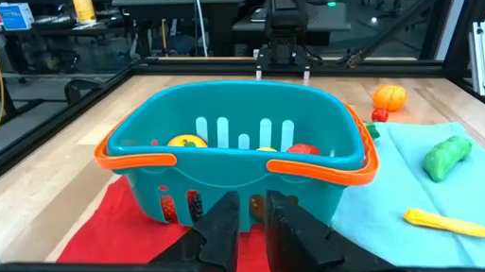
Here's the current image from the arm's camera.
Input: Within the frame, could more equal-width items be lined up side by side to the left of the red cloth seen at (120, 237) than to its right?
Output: no
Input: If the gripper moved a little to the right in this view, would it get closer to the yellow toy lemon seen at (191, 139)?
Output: no
